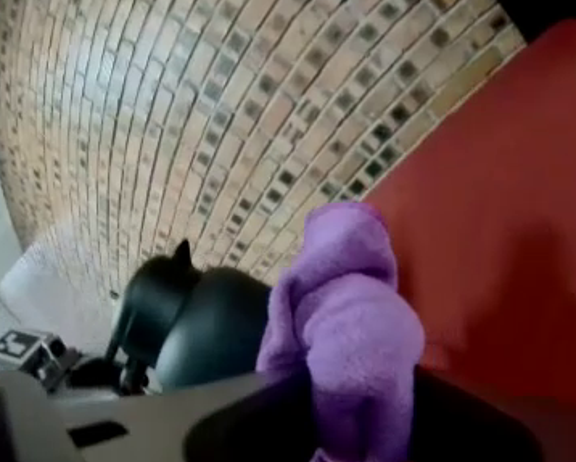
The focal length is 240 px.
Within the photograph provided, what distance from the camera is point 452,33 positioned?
1.236ft

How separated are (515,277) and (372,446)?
0.477ft

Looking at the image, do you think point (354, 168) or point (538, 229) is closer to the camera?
point (538, 229)

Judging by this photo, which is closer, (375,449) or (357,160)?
(375,449)

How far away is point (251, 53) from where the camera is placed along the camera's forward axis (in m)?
0.544

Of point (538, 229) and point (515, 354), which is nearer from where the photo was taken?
point (515, 354)

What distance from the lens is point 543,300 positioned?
91mm

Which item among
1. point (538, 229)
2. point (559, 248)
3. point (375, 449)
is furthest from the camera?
point (538, 229)

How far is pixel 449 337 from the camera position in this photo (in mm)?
146

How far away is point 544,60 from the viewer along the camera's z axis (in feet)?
0.519

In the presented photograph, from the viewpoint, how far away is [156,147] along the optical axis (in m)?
0.780

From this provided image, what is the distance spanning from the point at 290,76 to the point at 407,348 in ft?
2.112

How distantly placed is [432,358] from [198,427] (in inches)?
6.89

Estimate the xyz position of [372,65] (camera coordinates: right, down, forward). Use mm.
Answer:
(176, -399, 486)

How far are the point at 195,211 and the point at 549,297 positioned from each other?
0.972 meters

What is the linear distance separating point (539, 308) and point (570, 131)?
0.167 m

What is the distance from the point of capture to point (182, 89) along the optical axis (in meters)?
0.642

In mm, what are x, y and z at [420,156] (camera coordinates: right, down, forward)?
(203, -121, 333)

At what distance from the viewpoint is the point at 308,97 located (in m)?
0.579

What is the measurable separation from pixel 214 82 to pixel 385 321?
720mm

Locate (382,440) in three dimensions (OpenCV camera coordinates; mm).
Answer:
(29, 79, 68)

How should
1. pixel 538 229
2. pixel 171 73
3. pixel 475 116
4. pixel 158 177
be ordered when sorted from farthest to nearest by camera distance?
pixel 158 177, pixel 171 73, pixel 475 116, pixel 538 229

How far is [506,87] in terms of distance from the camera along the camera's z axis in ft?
0.692
